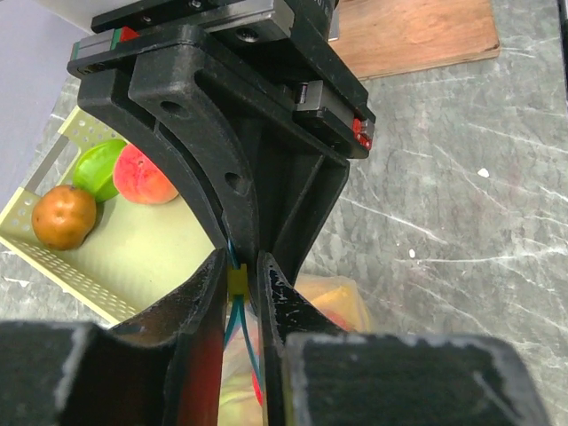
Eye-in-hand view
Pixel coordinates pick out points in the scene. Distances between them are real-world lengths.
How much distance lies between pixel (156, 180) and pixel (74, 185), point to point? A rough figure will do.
about 14 centimeters
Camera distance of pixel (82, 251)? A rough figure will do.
about 47 centimeters
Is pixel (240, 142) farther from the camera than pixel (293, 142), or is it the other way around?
pixel (293, 142)
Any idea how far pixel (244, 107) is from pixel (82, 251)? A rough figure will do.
about 45 centimeters
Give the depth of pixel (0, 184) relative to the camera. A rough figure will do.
about 54 centimeters
